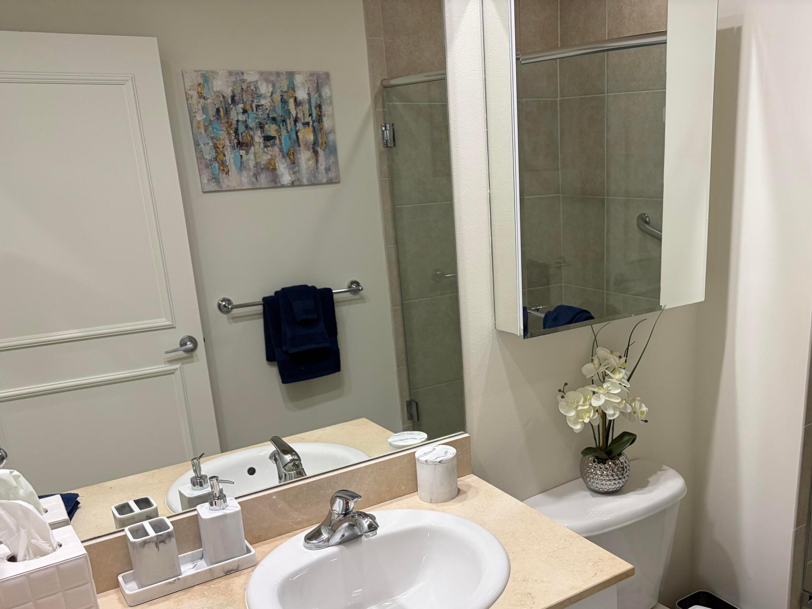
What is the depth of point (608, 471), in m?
1.979
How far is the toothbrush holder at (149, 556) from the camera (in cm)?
141.4
